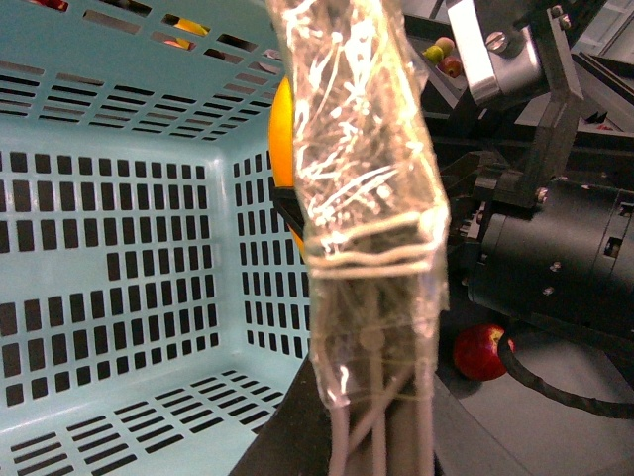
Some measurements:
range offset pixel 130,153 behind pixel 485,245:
15.8 cm
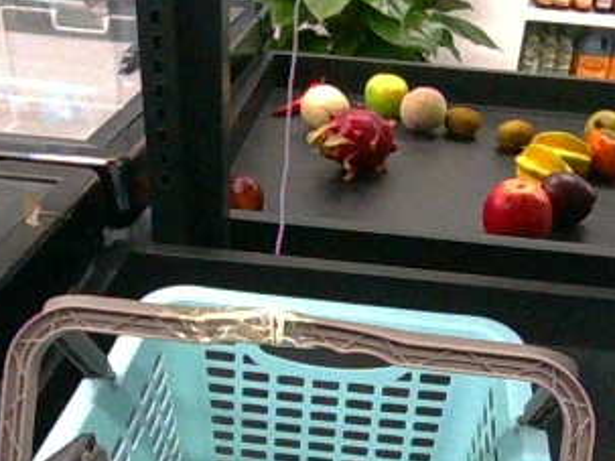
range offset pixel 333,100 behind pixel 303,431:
77.2 cm
